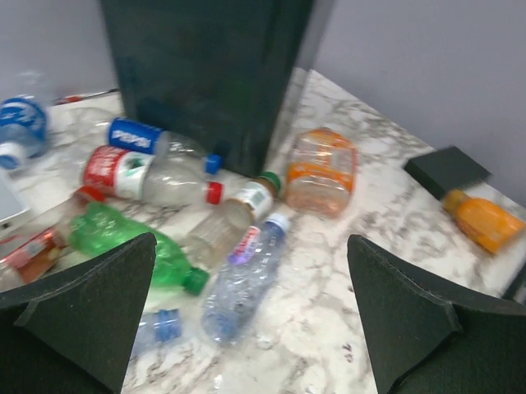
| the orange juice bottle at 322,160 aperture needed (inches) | 3.9 |
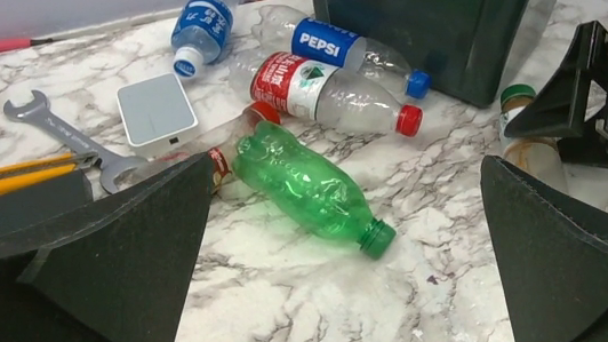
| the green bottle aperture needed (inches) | 2.3 |
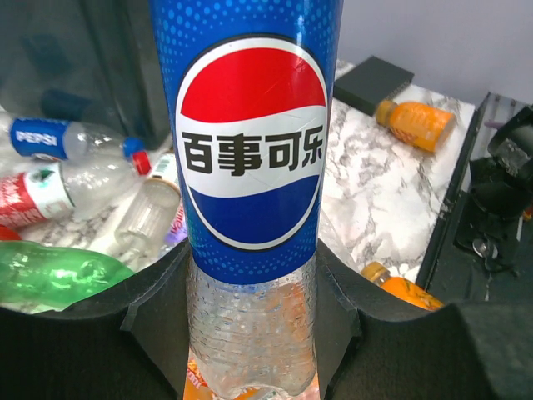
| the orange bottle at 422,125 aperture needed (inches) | 2.5 |
